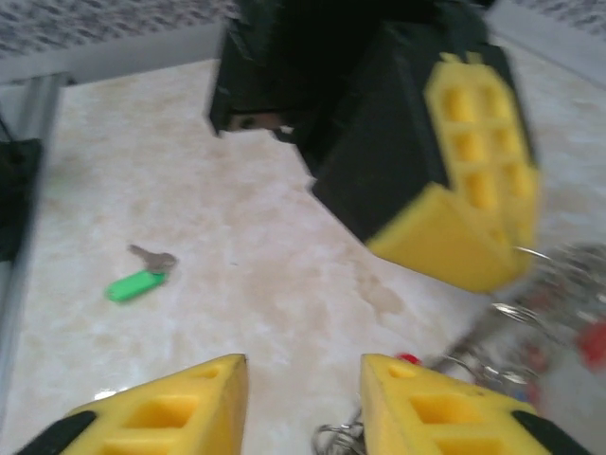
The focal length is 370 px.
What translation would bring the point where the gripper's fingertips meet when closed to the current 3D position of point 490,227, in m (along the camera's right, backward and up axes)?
(0.049, -0.006, 0.037)

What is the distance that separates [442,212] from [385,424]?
5.1cm

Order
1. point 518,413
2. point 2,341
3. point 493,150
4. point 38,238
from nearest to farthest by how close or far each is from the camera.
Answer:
point 518,413 < point 493,150 < point 2,341 < point 38,238

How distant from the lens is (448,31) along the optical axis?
0.106m

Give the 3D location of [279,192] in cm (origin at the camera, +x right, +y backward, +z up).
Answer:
(-2.4, -38.4, 4.0)

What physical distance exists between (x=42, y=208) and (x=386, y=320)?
14.30 inches

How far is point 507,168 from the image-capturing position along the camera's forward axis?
0.363ft

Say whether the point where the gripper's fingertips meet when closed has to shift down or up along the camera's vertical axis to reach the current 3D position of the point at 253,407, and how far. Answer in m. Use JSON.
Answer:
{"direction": "down", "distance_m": 0.080}

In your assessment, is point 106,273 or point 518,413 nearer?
point 518,413

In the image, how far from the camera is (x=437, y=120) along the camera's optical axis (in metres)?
0.094

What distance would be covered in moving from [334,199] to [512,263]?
5.6 centimetres

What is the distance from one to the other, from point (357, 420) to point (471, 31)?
0.716 ft

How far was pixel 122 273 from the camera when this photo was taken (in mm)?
323

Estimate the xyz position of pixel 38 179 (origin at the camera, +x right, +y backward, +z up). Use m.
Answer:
(-0.301, -0.418, 0.059)

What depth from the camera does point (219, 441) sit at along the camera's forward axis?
0.230ft

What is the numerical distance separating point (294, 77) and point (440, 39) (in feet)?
0.141

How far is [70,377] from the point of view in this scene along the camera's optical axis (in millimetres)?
262

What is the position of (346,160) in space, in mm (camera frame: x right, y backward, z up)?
(13, -116, 22)

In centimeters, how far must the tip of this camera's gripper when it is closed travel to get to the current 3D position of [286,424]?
16.7

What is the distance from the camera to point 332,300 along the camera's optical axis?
0.295m

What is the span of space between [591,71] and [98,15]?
73.9 centimetres

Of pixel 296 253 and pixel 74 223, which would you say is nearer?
pixel 296 253

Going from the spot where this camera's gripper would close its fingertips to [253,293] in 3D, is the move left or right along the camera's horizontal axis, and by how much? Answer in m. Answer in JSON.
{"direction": "left", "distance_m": 0.041}

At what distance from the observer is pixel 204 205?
0.377 meters

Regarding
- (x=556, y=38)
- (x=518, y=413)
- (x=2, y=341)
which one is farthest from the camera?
(x=556, y=38)

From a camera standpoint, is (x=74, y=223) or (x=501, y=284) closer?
(x=501, y=284)

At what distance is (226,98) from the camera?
0.118m
